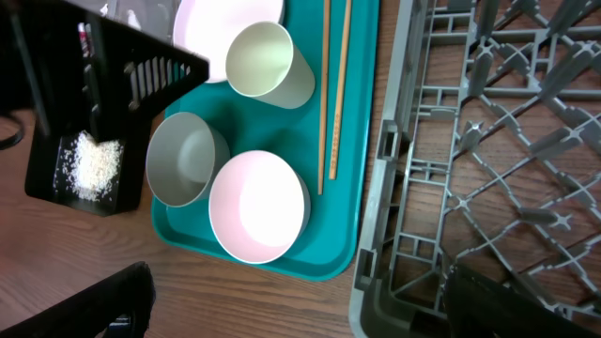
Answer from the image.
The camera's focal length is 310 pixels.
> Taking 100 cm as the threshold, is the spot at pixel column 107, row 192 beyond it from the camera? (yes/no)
No.
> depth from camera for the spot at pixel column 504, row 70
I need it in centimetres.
26.8
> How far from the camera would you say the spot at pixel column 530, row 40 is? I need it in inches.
10.4
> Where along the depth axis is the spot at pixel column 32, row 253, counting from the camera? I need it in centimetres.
60.0
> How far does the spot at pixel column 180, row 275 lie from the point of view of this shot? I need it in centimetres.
42.6
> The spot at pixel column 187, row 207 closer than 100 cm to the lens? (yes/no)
Yes.
